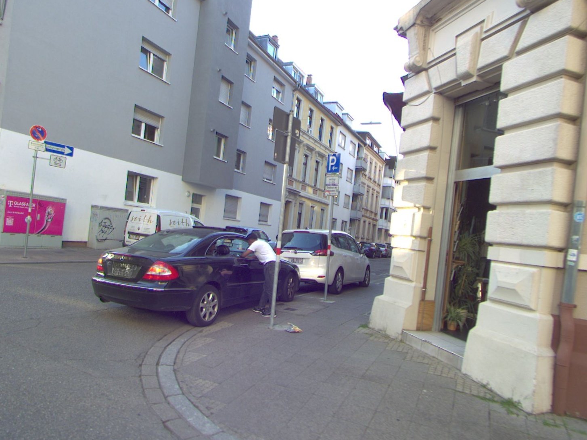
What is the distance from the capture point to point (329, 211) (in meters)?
38.2

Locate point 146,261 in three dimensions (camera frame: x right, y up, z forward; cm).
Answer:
(-202, -55, 533)

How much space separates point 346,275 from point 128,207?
9.89 metres

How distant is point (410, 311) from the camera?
570cm

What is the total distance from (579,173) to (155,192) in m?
16.2

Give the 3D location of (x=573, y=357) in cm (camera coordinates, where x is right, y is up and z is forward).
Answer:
(259, -123, 384)

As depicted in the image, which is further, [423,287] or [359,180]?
[359,180]

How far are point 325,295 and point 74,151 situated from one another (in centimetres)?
814

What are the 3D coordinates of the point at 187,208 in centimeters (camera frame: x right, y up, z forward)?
(-525, 54, 1934)

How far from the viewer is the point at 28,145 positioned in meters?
12.1

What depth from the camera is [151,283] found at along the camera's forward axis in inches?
206

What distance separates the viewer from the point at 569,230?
13.4 feet

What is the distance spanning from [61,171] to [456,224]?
12.7 meters

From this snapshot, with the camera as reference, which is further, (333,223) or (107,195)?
(333,223)

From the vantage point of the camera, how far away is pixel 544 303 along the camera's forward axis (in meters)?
4.07

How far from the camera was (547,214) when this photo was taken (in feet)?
13.4

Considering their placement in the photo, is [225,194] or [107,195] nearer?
[107,195]

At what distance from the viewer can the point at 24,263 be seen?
32.1 ft

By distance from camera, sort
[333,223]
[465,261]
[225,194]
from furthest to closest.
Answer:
[333,223]
[225,194]
[465,261]

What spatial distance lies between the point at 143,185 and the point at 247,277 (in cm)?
1477

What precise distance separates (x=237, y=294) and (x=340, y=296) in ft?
13.8

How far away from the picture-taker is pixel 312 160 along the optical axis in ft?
110

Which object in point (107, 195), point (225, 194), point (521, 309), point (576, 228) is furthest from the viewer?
point (225, 194)
